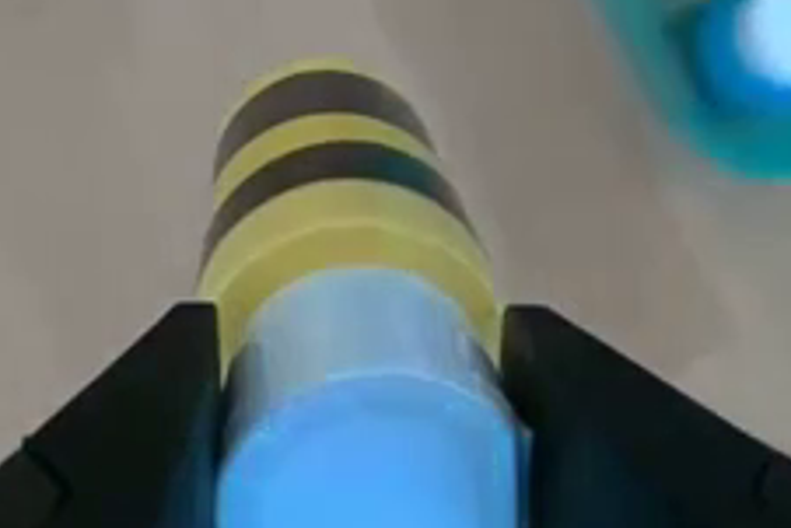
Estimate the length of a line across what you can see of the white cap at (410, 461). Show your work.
Physical span ≈ 2.3 cm
Opposite edges: (225, 461), (519, 461)
Apparent span = 519 - 225 = 294 px
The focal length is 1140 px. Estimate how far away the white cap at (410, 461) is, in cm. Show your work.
Depth = focal length * physical span / apparent span = 1140 * 2.3 / 294 = 8.9 cm
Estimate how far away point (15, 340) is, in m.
0.363
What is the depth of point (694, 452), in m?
0.075
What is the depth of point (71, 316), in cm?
36.1
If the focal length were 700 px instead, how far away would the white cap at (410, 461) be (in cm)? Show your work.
Depth = focal length * physical span / apparent span = 700 * 2.3 / 294 = 5.5 cm
